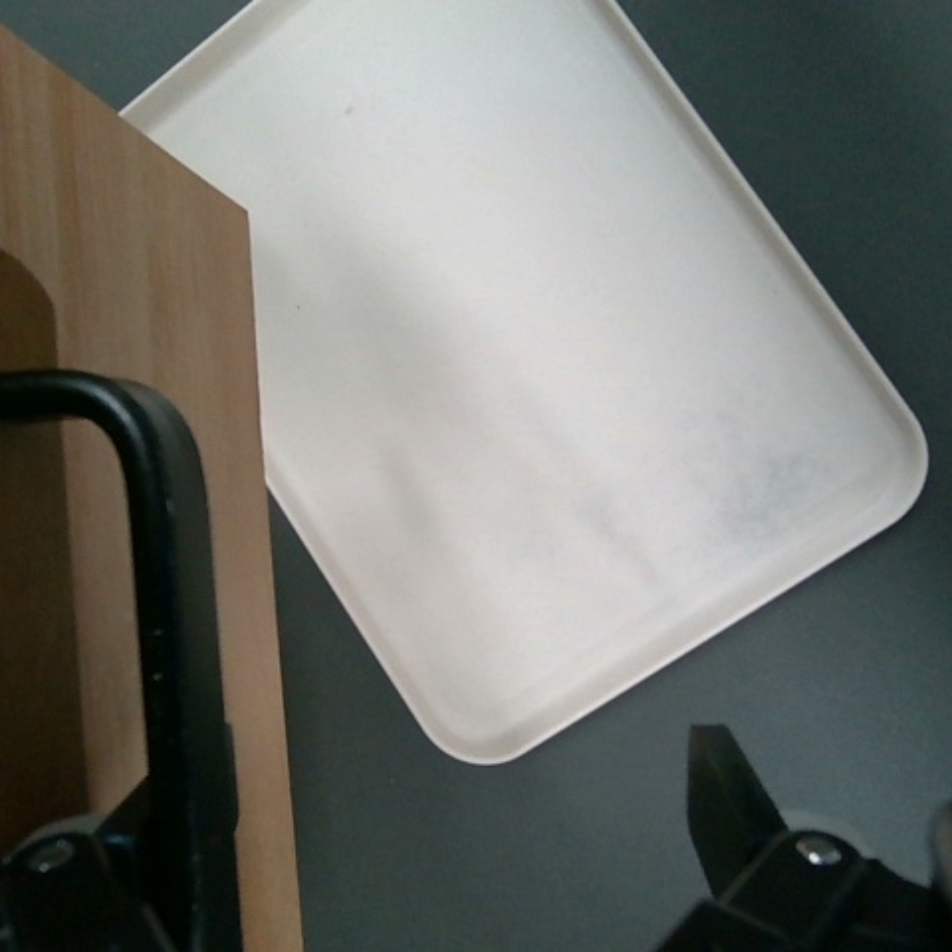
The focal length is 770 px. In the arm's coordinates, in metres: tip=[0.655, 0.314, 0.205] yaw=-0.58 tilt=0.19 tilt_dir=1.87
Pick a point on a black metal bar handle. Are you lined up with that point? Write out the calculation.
Black metal bar handle: pixel (187, 837)
Going straight down, the gripper lands at: (551, 581)
Offset right in the picture ≈ -0.030 m
Offset up in the picture ≈ 0.001 m
Picture right, in the arm's axes = (cos(yaw), sin(yaw)) = (cos(-0.58), sin(-0.58)) = (0.836, -0.548)
Picture up, in the arm's axes = (-sin(yaw), cos(yaw)) = (0.548, 0.836)
Move = offset right × picture right + offset up × picture up = -0.030 × (0.836, -0.548) + 0.001 × (0.548, 0.836) = (-0.025, 0.017) m
Target = tip + move = (0.655, 0.314) + (-0.025, 0.017) = (0.630, 0.331) m
Length of the move = √((-0.025)² + 0.017²) = 0.030 m
Lined up (within 0.02 m)? 0.030 ≥ 0.02, so no
